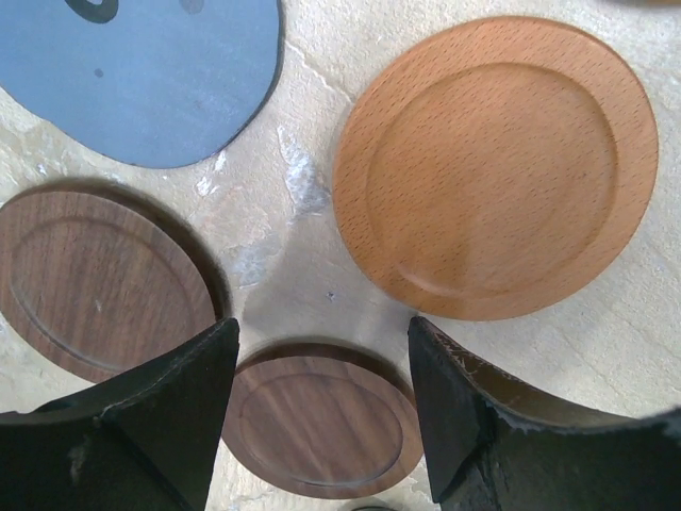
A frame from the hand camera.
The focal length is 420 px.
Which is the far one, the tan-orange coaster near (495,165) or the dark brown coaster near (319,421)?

The dark brown coaster is further.

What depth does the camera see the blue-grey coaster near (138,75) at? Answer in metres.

I'd say 0.118 m.

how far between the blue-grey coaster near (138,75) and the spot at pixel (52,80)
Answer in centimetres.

My estimate is 2.7 cm.

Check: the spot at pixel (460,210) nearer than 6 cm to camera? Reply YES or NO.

NO

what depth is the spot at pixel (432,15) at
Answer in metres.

Close to 0.106 m.

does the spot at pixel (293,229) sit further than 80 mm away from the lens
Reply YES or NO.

YES

